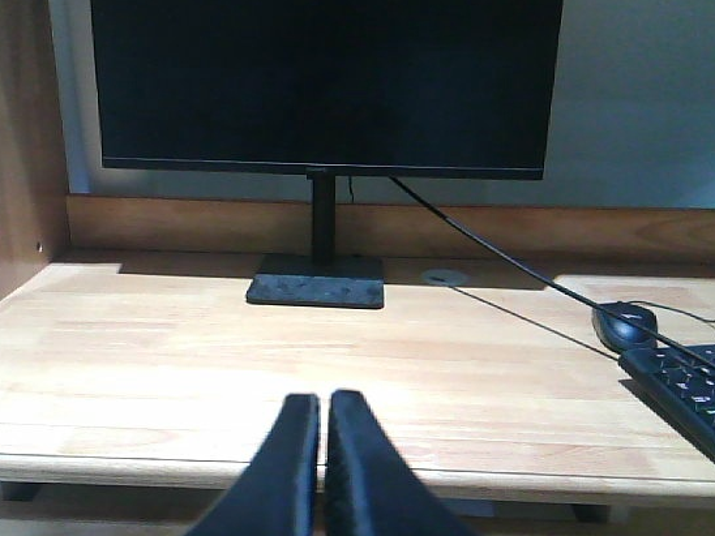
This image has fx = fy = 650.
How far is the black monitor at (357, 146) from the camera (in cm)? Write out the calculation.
Actual span ≈ 52.8 cm
Edge pixels: (102, 146), (546, 146)
Span in pixels = 546 - 102 = 444 px
Distance from the camera = focal length · actual span / span in pixels = 650 · 52.8 / 444 = 77.3 cm
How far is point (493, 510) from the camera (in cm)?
52.6
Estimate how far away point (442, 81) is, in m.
0.749
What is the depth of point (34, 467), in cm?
50.5
